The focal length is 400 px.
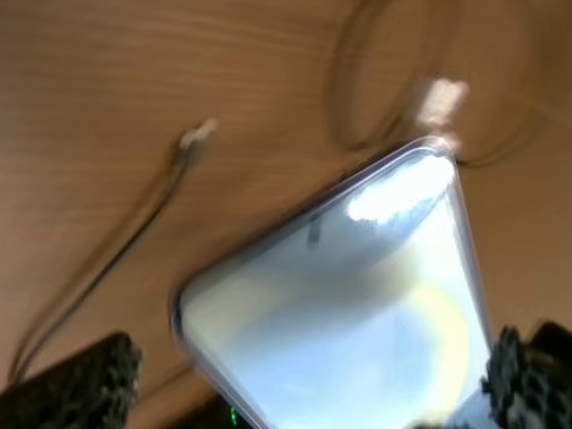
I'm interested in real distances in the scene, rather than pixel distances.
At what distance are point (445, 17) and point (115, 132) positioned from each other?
386 millimetres

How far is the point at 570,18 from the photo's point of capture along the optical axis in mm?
702

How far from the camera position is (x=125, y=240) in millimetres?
274

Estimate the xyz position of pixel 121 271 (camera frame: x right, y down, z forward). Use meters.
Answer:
(-0.115, 0.040, 0.289)

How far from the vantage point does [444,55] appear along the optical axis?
1.594ft

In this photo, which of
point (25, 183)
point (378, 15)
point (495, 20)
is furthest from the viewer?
point (495, 20)

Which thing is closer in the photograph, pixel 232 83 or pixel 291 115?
pixel 232 83

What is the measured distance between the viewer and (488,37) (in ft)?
1.851

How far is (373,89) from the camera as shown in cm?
40.3

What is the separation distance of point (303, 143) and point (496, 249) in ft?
2.162

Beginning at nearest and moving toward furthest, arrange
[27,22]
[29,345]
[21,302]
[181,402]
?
[27,22], [21,302], [29,345], [181,402]

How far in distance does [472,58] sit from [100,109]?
544 millimetres

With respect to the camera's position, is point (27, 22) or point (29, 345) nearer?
point (27, 22)

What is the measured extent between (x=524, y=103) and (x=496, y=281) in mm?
383

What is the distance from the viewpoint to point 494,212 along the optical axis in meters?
0.824

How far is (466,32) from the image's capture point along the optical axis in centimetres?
49.9

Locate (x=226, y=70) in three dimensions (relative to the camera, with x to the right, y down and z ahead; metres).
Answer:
(-0.037, -0.091, 0.255)

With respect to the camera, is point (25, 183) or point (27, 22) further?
point (25, 183)

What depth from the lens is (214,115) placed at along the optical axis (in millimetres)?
268

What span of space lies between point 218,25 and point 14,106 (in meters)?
0.112

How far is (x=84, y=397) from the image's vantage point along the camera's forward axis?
0.260 feet

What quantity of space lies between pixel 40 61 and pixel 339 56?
223 millimetres

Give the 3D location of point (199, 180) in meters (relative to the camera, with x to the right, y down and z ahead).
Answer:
(-0.062, -0.025, 0.294)
